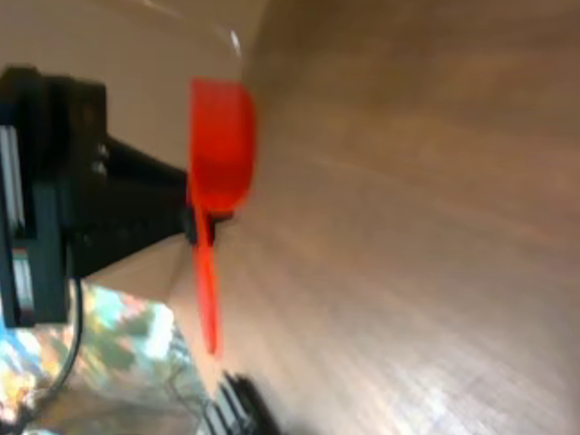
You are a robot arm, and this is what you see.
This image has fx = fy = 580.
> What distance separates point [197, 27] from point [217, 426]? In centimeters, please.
about 54.8cm
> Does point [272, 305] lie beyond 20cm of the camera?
yes
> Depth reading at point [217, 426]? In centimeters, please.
about 51.8cm
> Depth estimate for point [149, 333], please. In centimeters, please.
about 247.6cm
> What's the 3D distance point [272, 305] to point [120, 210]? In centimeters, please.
about 32.4cm
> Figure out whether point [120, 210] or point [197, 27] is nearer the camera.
point [120, 210]
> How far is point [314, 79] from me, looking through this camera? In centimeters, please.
about 59.3cm
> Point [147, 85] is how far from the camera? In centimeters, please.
about 81.2cm
